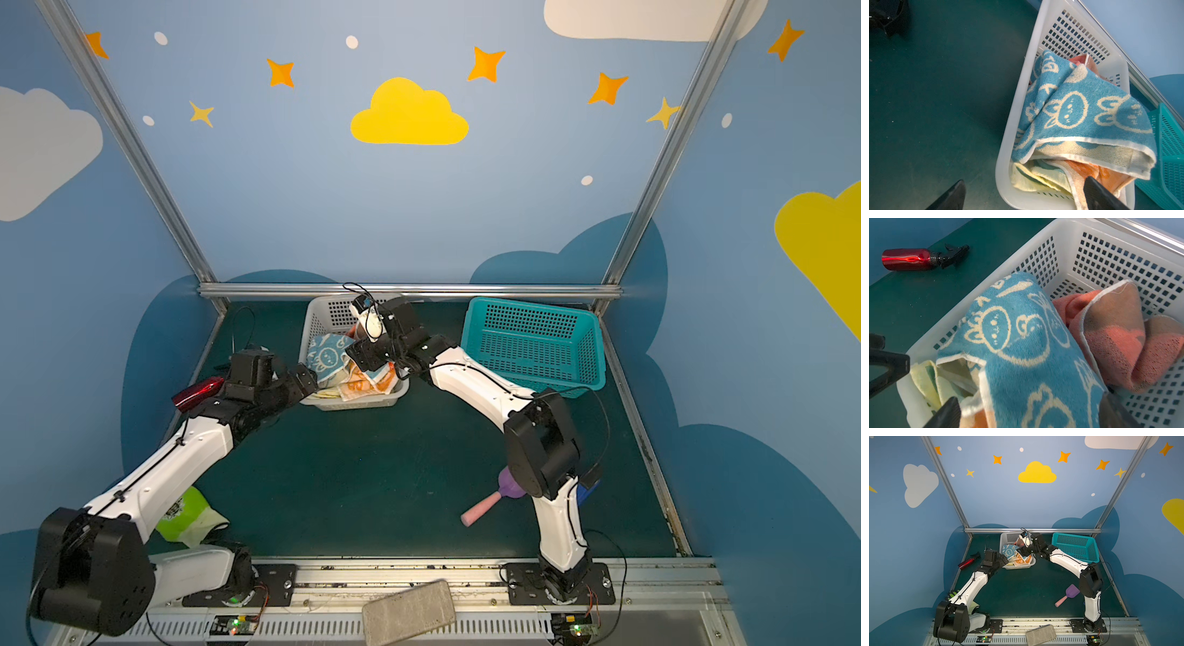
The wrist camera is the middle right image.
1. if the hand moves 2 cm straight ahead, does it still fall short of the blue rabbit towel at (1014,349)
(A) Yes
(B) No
A
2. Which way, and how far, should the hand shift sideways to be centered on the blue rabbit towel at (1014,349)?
0.4 cm left
